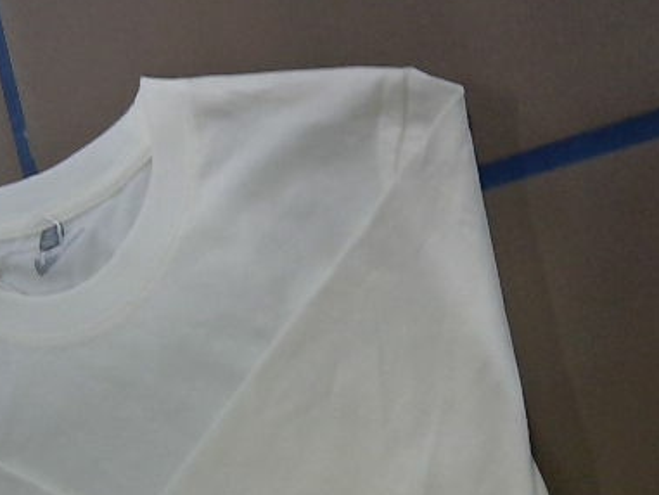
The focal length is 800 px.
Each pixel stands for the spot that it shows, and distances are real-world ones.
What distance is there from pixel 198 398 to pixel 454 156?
162 mm

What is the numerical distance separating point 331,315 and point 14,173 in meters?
0.194

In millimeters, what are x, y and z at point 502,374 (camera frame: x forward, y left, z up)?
(316, -67, -49)

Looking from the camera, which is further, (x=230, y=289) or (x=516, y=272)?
(x=230, y=289)

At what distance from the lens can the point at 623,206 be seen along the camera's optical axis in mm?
296

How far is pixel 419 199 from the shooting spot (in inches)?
12.78

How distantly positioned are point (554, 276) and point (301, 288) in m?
0.105

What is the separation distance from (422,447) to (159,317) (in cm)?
13.5

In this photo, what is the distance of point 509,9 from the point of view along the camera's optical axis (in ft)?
1.012

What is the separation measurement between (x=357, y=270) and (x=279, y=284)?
37 millimetres

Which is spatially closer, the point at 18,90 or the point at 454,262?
the point at 454,262

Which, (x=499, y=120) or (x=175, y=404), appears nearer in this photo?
(x=499, y=120)

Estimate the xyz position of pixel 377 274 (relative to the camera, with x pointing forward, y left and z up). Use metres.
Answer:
(0.334, -0.020, -0.011)

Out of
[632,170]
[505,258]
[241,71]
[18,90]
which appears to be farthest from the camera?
[18,90]

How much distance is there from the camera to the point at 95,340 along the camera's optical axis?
394mm

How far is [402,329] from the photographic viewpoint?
0.332 meters

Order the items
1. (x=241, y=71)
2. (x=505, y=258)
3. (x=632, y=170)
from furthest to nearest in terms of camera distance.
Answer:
(x=241, y=71) → (x=505, y=258) → (x=632, y=170)

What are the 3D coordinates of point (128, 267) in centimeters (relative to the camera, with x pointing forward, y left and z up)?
(38.3, 9.6, -0.9)

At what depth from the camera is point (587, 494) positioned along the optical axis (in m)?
0.307

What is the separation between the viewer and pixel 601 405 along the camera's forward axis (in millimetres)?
303

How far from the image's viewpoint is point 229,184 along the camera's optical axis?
0.356 m

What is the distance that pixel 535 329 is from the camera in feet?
1.022

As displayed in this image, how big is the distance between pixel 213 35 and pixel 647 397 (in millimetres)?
237
